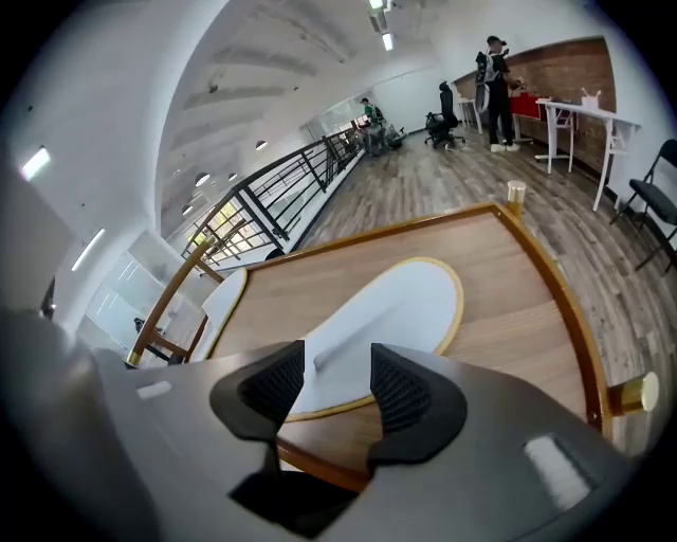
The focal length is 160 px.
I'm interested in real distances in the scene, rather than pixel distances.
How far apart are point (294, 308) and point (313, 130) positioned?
791.6 cm

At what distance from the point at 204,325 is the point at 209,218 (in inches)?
92.13

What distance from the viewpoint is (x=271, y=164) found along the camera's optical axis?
182.2 centimetres

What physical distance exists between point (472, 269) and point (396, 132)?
495.4 cm

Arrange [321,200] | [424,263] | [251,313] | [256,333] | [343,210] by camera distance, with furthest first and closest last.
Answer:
[321,200]
[343,210]
[251,313]
[256,333]
[424,263]

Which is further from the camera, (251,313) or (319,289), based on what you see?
(251,313)

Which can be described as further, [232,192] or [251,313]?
[232,192]

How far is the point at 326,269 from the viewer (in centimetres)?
24.4

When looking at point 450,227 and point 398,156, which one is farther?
point 398,156

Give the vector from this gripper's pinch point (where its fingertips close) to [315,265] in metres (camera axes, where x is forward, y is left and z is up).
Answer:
(0.157, 0.033, 0.050)

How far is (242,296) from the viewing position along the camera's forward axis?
317 mm

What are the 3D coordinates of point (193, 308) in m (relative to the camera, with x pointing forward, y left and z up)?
(2.714, 3.215, -0.988)

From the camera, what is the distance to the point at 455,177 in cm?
145.5

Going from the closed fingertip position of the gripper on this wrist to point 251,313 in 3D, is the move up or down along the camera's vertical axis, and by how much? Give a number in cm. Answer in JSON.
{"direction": "down", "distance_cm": 3.8}

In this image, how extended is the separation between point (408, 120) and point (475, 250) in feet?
20.141

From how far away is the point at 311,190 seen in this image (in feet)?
9.958

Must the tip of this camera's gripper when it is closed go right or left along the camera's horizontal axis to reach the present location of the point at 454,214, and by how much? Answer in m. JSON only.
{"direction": "right", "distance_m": 0.161}

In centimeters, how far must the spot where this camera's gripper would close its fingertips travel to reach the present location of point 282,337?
11.9

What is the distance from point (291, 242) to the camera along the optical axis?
1.971 metres

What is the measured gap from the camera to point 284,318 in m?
0.216

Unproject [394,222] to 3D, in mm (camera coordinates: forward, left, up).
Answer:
(1392, -494, 371)

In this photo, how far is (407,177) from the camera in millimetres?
1958

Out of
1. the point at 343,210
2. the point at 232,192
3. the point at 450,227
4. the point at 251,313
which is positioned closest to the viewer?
the point at 450,227

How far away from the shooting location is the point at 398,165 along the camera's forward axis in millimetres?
2474

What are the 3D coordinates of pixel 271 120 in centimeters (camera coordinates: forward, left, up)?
(473.2, 268.1, 562.7)

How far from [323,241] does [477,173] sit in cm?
195.3

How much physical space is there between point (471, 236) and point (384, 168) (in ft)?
10.207
